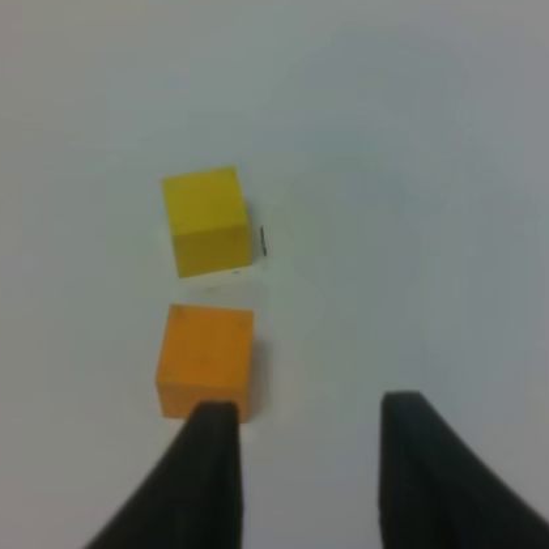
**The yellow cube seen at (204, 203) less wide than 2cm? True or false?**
False.

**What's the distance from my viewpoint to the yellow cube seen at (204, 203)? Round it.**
42cm.

